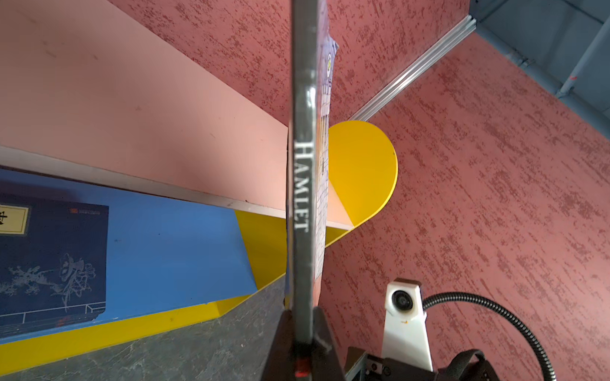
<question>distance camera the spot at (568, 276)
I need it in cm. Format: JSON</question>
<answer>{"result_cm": 60.7}</answer>
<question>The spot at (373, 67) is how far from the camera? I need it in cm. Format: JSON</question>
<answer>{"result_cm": 74.6}</answer>
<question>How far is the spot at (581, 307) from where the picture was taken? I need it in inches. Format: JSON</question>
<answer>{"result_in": 23.2}</answer>
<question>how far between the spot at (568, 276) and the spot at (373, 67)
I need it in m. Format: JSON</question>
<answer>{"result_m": 0.692}</answer>
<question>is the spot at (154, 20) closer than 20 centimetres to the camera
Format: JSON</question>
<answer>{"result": false}</answer>
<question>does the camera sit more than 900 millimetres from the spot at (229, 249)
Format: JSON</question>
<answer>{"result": false}</answer>
